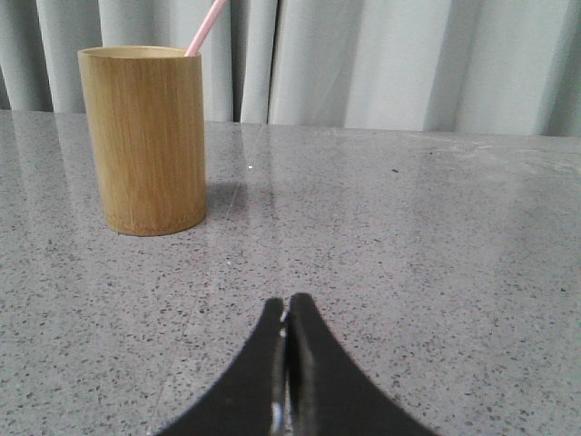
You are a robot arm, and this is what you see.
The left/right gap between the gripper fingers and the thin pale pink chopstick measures 5.9 cm to the left.
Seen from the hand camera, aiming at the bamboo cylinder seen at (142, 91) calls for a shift up.
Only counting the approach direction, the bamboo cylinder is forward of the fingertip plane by 19.9 cm.
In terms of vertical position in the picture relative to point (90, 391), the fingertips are further up.
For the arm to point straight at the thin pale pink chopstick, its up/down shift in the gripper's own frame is 8.4 cm up.
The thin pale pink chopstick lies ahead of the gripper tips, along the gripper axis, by 24.5 cm.
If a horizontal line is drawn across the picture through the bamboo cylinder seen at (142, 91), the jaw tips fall below it.
